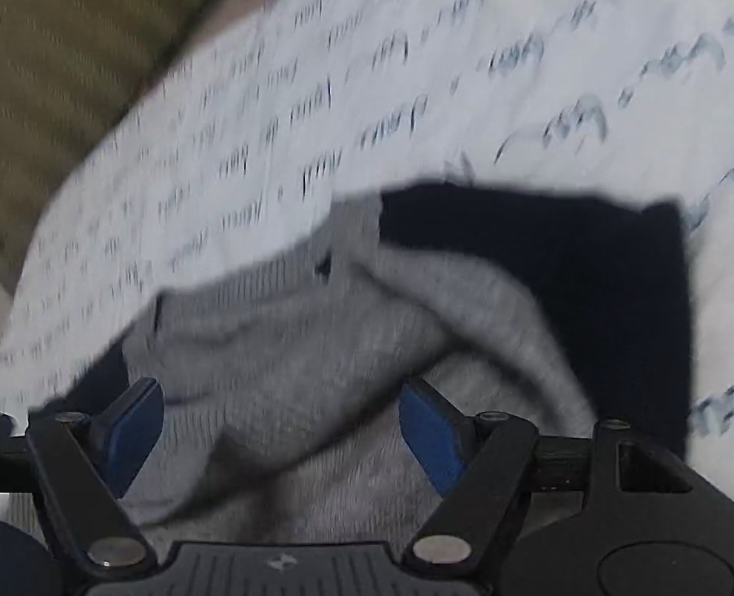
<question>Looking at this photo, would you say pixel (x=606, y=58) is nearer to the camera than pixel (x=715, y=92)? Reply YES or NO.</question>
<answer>NO</answer>
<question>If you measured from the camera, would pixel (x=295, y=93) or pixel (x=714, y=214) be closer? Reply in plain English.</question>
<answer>Looking at pixel (x=295, y=93) and pixel (x=714, y=214), what sits nearer the lens is pixel (x=714, y=214).</answer>
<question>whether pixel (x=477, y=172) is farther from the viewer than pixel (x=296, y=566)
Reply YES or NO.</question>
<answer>YES</answer>
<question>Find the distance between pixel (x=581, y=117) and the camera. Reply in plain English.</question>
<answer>The depth of pixel (x=581, y=117) is 0.207 metres.</answer>
